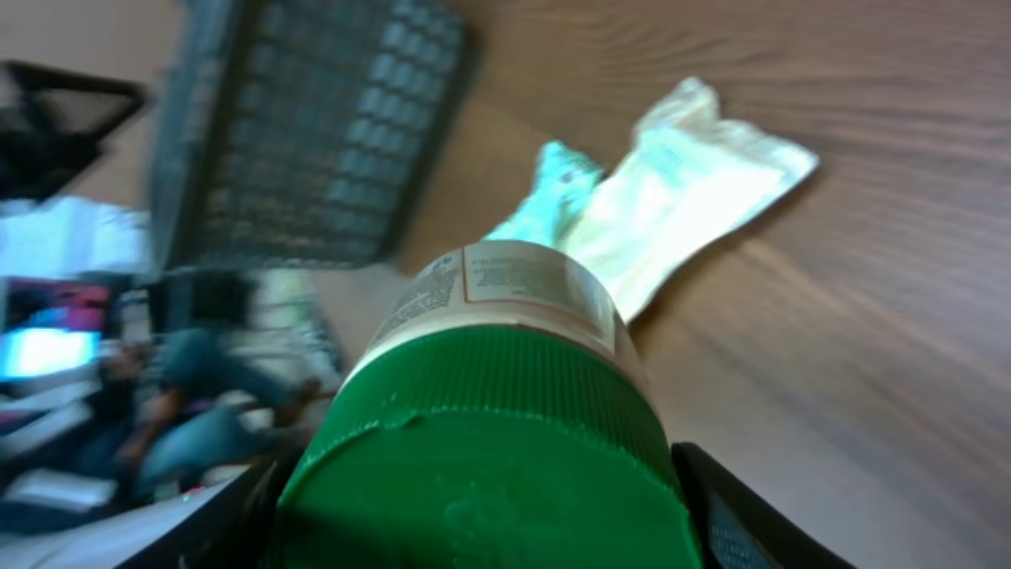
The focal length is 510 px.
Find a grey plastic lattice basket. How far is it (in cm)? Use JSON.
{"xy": [313, 81], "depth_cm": 50.7}
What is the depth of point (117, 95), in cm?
35.5
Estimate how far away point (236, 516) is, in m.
0.065
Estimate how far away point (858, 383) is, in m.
0.292
